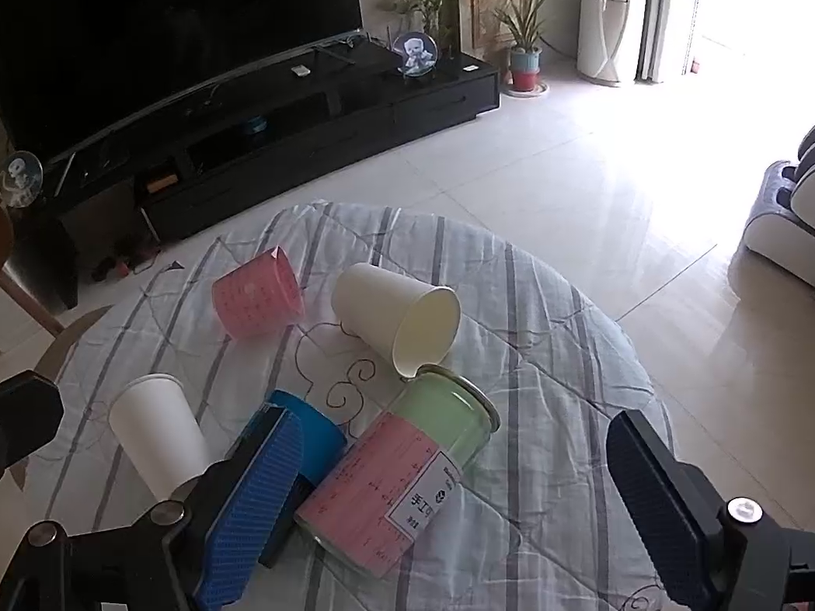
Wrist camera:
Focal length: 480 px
Question: If a vertical crop line were drawn between the pink translucent cup seen at (255,298) and the white paper cup seen at (406,319), which side, right or left, should you keep to retain the pink translucent cup seen at (255,298)?
Answer: left

Question: Suppose the white paper cup seen at (406,319) is dragged straight away from the pink translucent cup seen at (255,298). Which way does it move in the camera's view, right or left?
Answer: right

